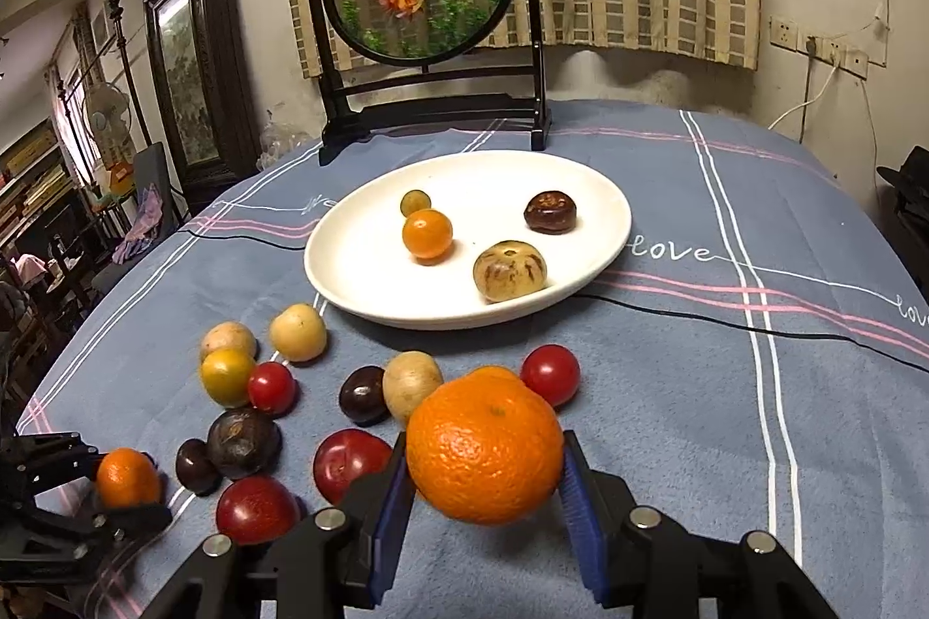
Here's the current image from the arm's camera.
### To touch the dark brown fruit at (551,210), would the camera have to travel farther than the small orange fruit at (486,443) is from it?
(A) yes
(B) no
A

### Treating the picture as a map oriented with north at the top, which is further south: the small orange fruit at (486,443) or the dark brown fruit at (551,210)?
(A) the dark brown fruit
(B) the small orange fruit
B

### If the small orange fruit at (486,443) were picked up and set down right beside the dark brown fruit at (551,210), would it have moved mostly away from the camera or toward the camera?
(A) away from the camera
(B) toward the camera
A

